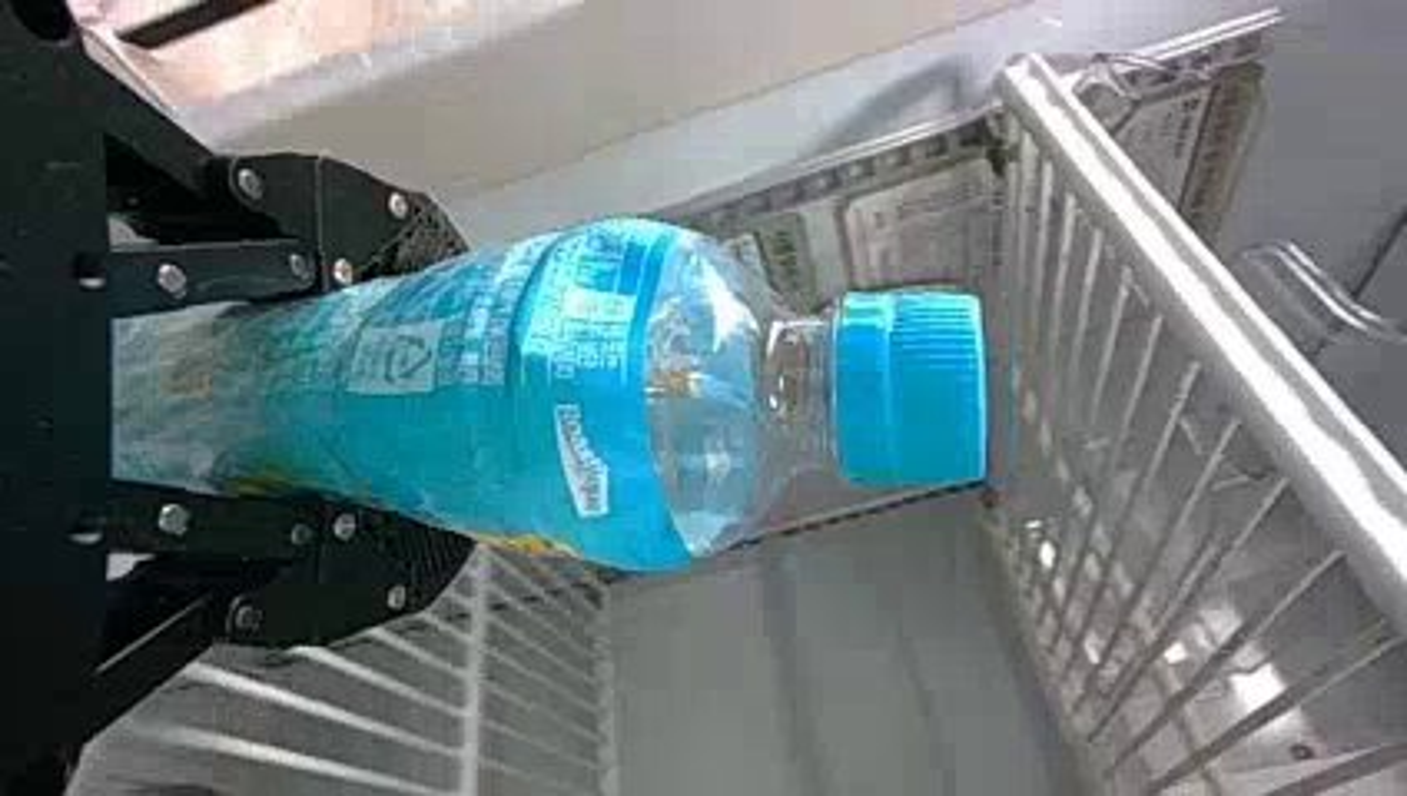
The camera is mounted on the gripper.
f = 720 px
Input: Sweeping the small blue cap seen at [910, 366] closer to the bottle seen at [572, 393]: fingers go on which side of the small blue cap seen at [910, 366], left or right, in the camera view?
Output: right
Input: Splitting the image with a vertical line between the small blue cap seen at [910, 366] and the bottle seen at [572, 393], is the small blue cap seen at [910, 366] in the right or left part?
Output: right
